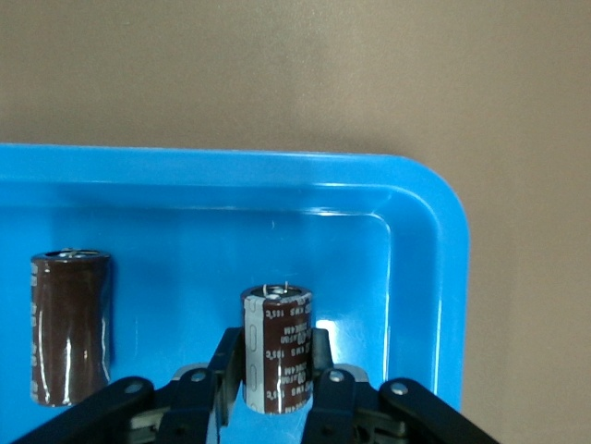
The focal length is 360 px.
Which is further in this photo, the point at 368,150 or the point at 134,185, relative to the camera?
the point at 368,150

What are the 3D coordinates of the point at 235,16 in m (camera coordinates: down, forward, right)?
(-0.099, 0.169, -0.030)

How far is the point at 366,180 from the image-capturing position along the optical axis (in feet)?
0.470

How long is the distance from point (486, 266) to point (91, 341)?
18.9 centimetres

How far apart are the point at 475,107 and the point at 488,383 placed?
14.2 cm

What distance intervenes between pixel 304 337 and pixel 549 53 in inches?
7.20

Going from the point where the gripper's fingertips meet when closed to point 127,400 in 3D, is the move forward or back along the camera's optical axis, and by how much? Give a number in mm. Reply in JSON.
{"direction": "back", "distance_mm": 61}

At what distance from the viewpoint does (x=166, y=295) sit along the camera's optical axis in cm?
17.3

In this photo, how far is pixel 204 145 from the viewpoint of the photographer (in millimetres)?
171

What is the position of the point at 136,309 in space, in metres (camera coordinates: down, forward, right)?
(0.041, 0.173, -0.079)

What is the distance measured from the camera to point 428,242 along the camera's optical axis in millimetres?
153

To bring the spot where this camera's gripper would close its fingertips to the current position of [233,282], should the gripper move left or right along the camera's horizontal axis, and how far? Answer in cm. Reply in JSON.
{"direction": "left", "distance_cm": 2.1}

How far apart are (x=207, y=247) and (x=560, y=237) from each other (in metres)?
0.180

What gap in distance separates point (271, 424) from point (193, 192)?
122 mm

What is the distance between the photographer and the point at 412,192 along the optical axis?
14.5 centimetres

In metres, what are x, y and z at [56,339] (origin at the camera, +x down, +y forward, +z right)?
(0.046, 0.145, -0.099)

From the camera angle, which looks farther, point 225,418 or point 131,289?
point 131,289

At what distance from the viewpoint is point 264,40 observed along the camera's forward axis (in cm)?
17.0

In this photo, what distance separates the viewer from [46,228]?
168 mm

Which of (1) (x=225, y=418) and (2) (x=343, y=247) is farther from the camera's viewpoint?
(2) (x=343, y=247)

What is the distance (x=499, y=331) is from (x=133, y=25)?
9.29 inches

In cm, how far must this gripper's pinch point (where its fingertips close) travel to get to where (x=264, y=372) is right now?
2.9

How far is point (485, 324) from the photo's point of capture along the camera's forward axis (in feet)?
0.604

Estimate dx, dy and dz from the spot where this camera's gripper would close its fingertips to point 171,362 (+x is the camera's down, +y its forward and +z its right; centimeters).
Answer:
(0.5, 1.2, -5.3)

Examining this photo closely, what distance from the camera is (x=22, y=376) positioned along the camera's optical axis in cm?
17.3
